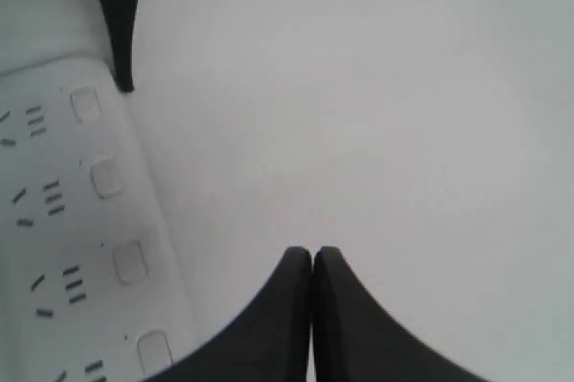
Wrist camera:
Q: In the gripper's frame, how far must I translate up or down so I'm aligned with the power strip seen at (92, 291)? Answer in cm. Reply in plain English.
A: For the arm to point straight at the power strip seen at (92, 291), its up/down shift in the gripper's frame is 5 centimeters down.
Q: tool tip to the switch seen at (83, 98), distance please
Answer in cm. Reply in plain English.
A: The separation between the fingertips and the switch seen at (83, 98) measures 19 centimeters.
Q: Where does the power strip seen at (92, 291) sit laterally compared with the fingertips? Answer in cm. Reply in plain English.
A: The lateral offset of the power strip seen at (92, 291) from the gripper fingertips is 10 centimeters to the left.
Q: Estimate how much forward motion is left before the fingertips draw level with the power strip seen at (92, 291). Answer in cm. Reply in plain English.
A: In the pointing direction, the distance still to close between the jaws and the power strip seen at (92, 291) is 8 centimeters.
